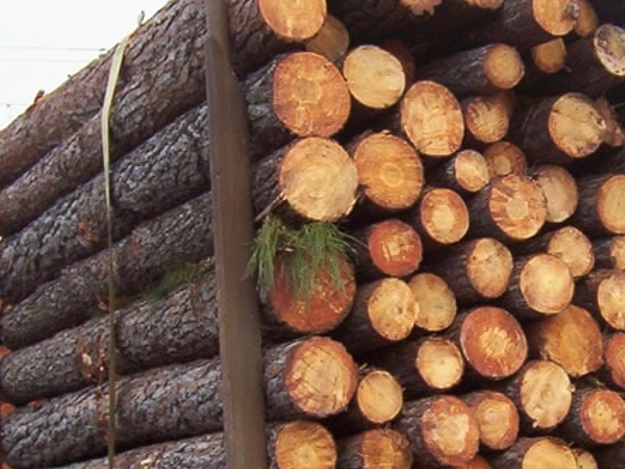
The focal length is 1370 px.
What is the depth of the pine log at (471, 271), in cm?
502.0
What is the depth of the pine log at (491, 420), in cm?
492.2
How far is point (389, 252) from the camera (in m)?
4.867
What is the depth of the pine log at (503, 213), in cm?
509.0
